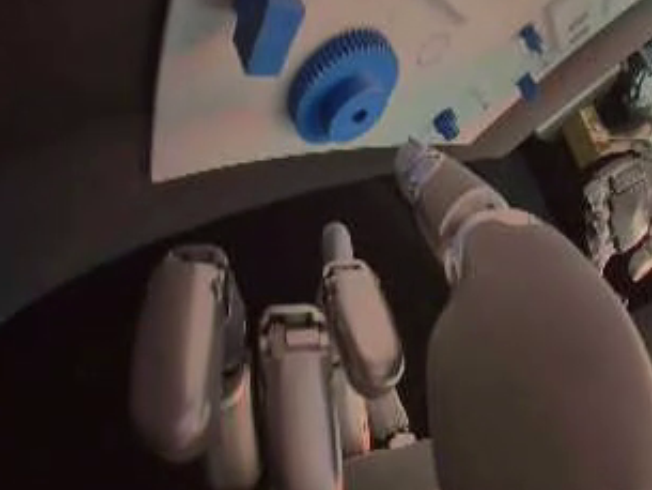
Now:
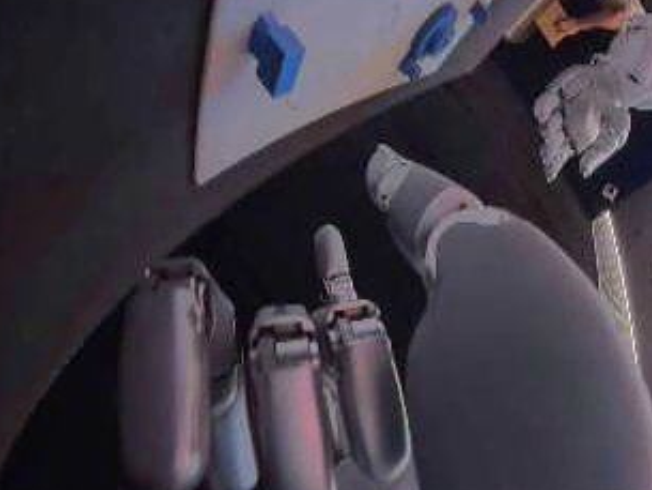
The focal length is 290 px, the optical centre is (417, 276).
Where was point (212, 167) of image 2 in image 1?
[174, 165]
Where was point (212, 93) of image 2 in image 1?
[175, 53]
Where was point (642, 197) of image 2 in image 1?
[651, 314]
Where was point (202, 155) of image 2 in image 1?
[160, 141]
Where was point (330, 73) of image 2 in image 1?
hidden
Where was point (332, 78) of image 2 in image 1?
hidden
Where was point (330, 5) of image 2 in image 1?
out of view
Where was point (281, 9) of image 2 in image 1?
out of view
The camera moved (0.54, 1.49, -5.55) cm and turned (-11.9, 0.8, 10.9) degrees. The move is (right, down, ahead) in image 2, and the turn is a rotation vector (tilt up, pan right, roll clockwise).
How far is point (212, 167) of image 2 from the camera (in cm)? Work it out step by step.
Match in image 1: (174, 165)
Lens distortion: too large to triangulate
Depth by eye ≈ 15.1 cm
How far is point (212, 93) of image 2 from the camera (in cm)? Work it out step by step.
Match in image 1: (175, 53)
Lens distortion: too large to triangulate
Depth by eye ≈ 10.7 cm
